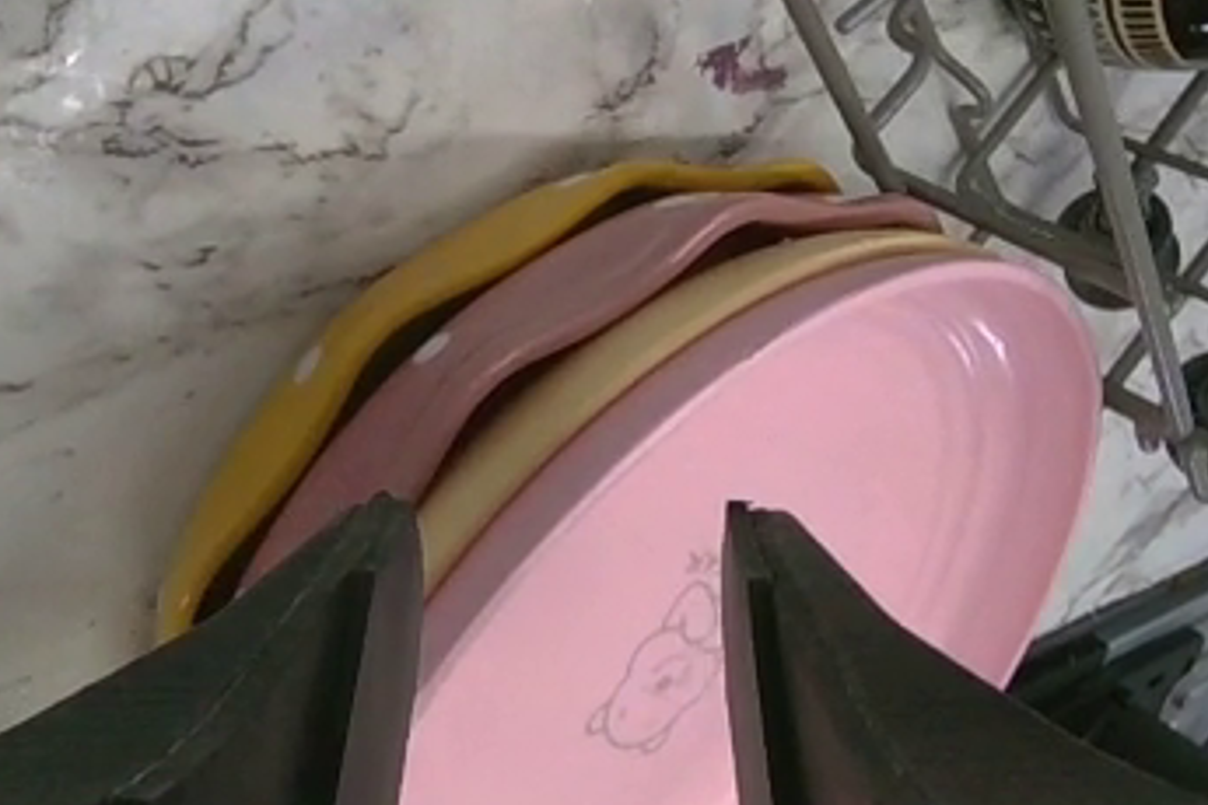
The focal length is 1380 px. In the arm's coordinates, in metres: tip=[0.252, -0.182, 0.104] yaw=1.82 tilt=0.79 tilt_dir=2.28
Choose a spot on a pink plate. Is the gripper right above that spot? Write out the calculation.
Pink plate: at (905, 400)
Spot straight below the gripper: (180, 256)
Gap right in the image ≈ 0.124 m
Gap up in the image ≈ -0.057 m
Image right, in the arm's axes = (cos(yaw), sin(yaw)) = (cos(1.82), sin(1.82)) = (-0.247, 0.969)
Image up, in the arm's axes = (-sin(yaw), cos(yaw)) = (-0.969, -0.247)
Move = gap right · image right + gap up · image up = 0.124 · (-0.247, 0.969) + (-0.057) · (-0.969, -0.247) = (0.025, 0.134) m
Goal = tip + move = (0.252, -0.182) + (0.025, 0.134) = (0.277, -0.048) m
Distance to move = √(0.025² + 0.134²) = 0.136 m
Lined up (within 0.02 m)? 0.136 ≥ 0.02, so no
